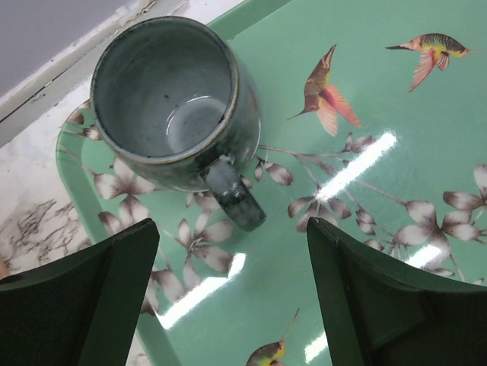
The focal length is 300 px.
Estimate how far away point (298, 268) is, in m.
0.219
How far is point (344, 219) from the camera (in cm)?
21.8
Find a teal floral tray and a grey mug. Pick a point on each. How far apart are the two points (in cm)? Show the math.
Teal floral tray: at (381, 156), depth ≈ 22.0 cm
Grey mug: at (175, 104), depth ≈ 24.0 cm
Gap in the image plane ≈ 16.3 cm
Depth gap = 24.0 − 22.0 = 2.0 cm
Distance = √(gap in the image plane² + depth gap²) = √(16.3² + 2.0²) = 16.4 cm
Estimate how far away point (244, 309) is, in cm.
22.0
